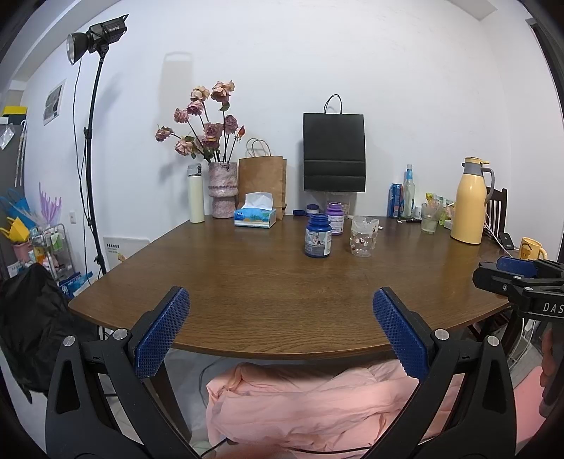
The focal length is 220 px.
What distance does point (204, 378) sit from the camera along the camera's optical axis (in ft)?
2.552

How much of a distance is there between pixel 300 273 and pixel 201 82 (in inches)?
38.67

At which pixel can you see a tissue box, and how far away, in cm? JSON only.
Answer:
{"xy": [255, 214], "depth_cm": 74.9}

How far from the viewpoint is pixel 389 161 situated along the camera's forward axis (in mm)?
913

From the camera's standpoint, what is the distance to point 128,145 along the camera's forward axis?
0.918m

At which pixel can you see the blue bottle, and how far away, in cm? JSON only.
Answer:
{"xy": [318, 235], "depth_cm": 49.0}

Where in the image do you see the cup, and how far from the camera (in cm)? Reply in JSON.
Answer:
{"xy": [363, 236], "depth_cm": 48.8}

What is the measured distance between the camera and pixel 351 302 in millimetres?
327

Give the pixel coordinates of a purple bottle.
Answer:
[335,218]

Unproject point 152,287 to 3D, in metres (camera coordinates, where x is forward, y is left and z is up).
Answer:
(0.347, 0.243, -0.119)

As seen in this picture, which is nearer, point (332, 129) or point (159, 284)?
point (159, 284)

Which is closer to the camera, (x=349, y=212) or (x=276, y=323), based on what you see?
(x=276, y=323)

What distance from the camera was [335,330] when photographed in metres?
0.265

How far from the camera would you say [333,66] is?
800mm

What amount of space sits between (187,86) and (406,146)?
1119 millimetres

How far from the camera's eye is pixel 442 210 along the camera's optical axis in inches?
31.80

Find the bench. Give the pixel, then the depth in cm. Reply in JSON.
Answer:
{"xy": [267, 289], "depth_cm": 37.4}

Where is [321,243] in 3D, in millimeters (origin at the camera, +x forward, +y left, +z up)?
(493, -94, -44)

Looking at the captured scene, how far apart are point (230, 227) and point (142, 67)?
1089mm

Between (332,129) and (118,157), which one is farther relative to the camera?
(118,157)

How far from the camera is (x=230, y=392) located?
25.0 cm

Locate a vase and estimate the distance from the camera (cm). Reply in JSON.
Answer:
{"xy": [221, 192], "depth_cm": 85.8}

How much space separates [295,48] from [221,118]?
500 mm
